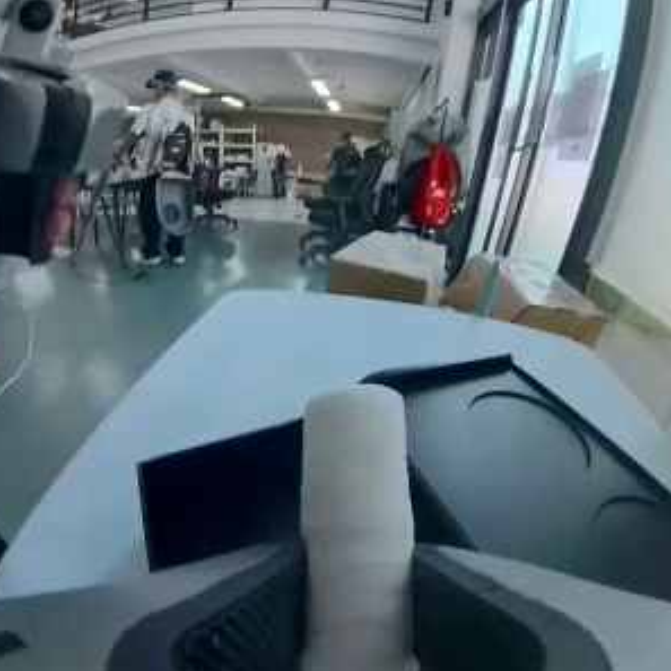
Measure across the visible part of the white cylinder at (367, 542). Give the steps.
Real size ≈ 3.2 cm
Edge pixels: (306, 542), (412, 542)
Size in pixels = 412 − 306 = 106 px
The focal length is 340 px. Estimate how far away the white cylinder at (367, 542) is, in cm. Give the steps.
Depth = focal length × real size / size in pixels = 340 × 3.2 / 106 = 10.3 cm
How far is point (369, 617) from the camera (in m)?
0.085
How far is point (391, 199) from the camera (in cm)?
277.8
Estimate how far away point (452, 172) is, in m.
2.357
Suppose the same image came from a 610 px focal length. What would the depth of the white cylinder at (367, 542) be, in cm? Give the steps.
Depth = focal length × real size / size in pixels = 610 × 3.2 / 106 = 18.4 cm
